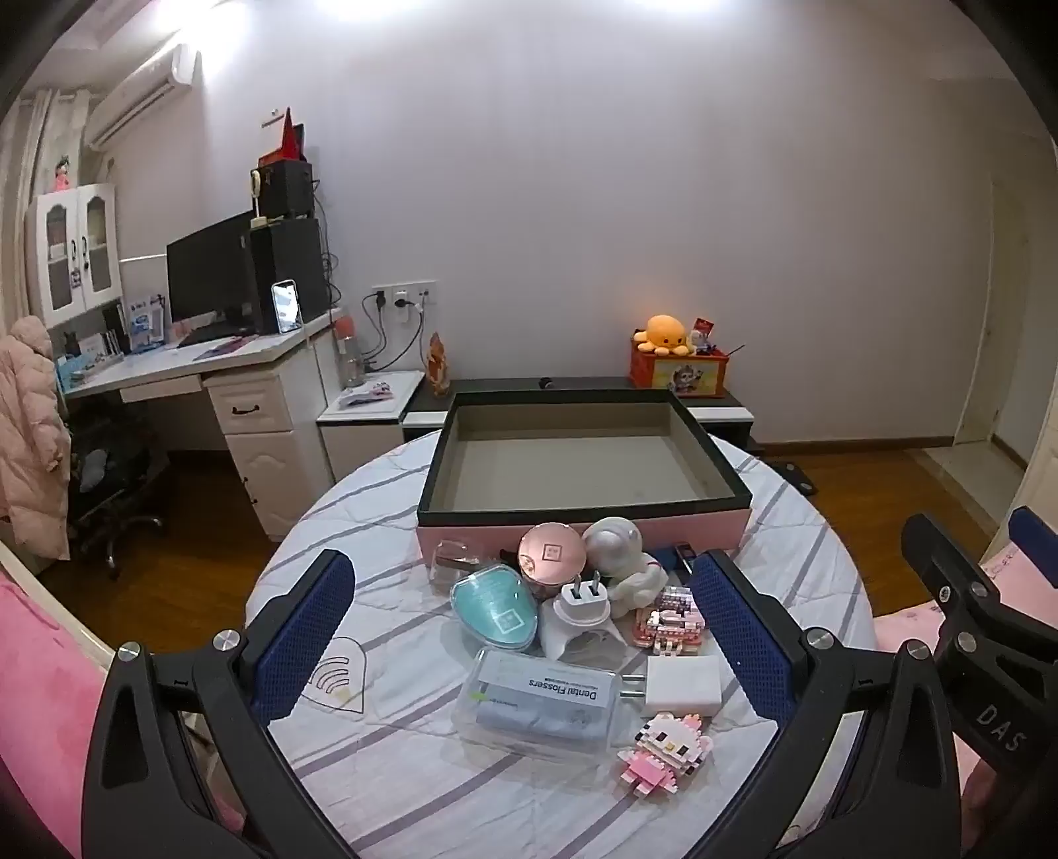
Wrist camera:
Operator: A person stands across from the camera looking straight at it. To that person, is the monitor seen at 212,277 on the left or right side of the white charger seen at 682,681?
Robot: right
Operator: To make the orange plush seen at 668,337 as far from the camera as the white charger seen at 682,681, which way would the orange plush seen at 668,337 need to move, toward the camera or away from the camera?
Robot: toward the camera
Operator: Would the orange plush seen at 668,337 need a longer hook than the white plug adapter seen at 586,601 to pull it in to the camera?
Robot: yes
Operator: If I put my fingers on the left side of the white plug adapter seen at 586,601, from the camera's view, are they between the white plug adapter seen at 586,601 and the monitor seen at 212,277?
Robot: yes
